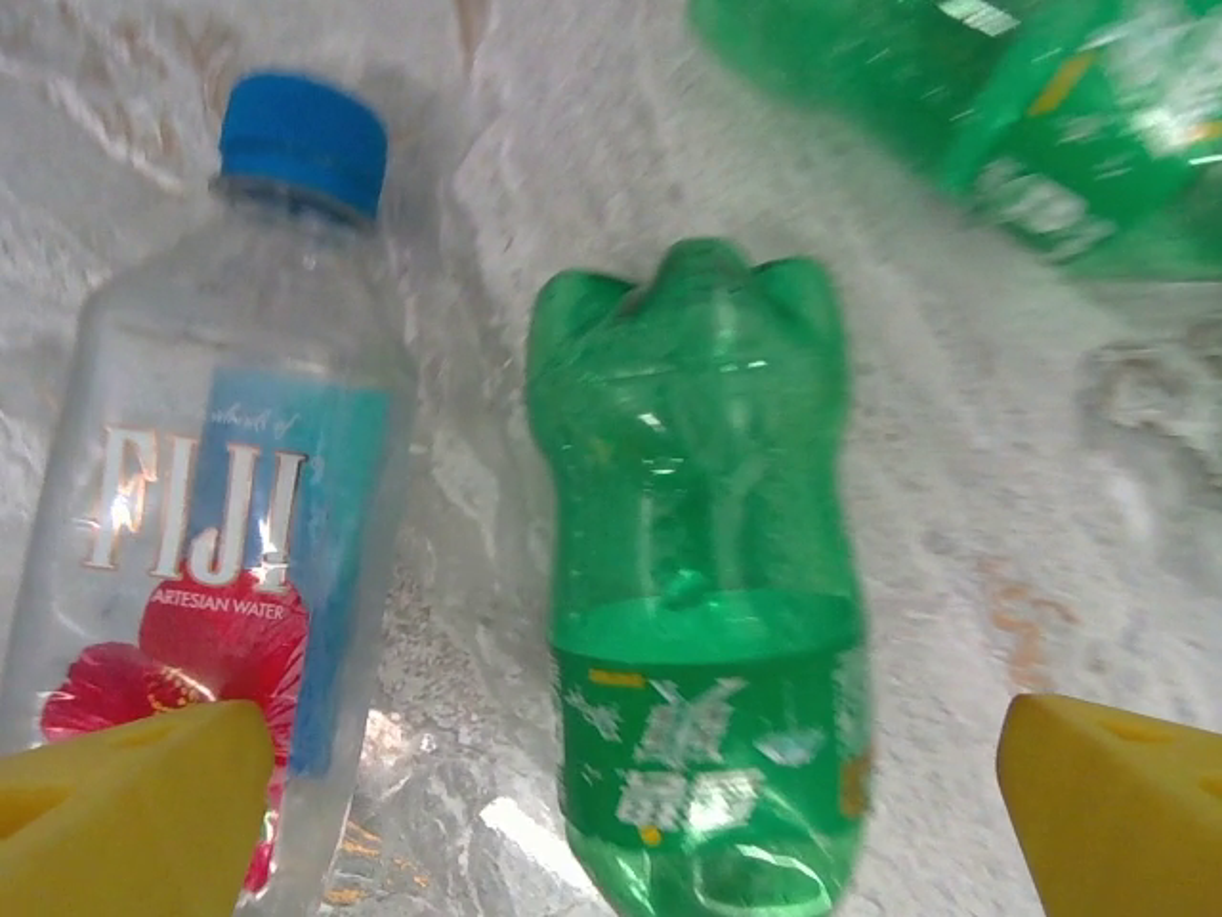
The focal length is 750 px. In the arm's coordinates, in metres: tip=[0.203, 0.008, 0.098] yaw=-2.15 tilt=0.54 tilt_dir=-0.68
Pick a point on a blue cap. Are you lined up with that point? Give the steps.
Blue cap: at (294, 132)
Where the gripper would land: (621, 696)
Gap right in the image ~ -0.059 m
Gap up in the image ~ 0.100 m
Image right, in the arm's axes = (cos(yaw), sin(yaw)) = (cos(-2.15), sin(-2.15)) = (-0.547, -0.837)
Image up, in the arm's axes = (-sin(yaw), cos(yaw)) = (0.837, -0.547)
Move = gap right * image right + gap up * image up = -0.059 * (-0.547, -0.837) + 0.100 * (0.837, -0.547) = (0.116, -0.005) m
Target = tip + move = (0.203, 0.008) + (0.116, -0.005) = (0.319, 0.003) m
Length of the move = sqrt(0.116**2 + (-0.005)**2) = 0.116 m
Lined up (within 0.02 m)? 0.116 >= 0.02, so no
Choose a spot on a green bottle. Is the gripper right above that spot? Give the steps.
Green bottle: at (690, 392)
Where the gripper would land: (621, 696)
Gap right in the image ~ 0.012 m
Gap up in the image ~ 0.048 m
Image right, in the arm's axes = (cos(yaw), sin(yaw)) = (cos(-2.15), sin(-2.15)) = (-0.547, -0.837)
Image up, in the arm's axes = (-sin(yaw), cos(yaw)) = (0.837, -0.547)
Move = gap right * image right + gap up * image up = 0.012 * (-0.547, -0.837) + 0.048 * (0.837, -0.547) = (0.034, -0.036) m
Target = tip + move = (0.203, 0.008) + (0.034, -0.036) = (0.237, -0.028) m
Length of the move = sqrt(0.034**2 + (-0.036)**2) = 0.050 m
Lined up (within 0.02 m)? 0.050 >= 0.02, so no
